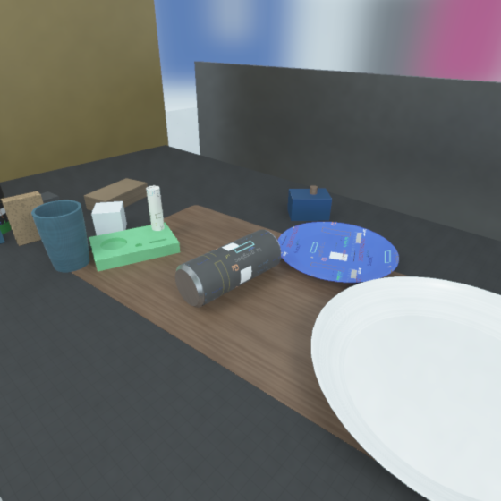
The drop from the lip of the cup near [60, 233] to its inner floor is 79 millimeters.
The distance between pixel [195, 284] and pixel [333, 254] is 222 millimeters.
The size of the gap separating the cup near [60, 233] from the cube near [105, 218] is 48 millimeters.
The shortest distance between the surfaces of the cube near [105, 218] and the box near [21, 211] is 67 millimeters.
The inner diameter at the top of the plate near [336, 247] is 163 millimeters.
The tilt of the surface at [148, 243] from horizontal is 2°.
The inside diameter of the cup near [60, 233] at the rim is 50 millimeters.
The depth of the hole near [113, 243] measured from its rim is 6 millimeters.
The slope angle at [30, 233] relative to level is 90°.
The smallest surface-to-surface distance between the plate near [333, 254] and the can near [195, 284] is 9 millimeters.
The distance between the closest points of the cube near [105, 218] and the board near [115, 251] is 18 millimeters.
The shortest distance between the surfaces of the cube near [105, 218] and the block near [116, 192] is 42 millimeters.
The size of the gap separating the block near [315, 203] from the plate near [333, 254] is 31 millimeters.
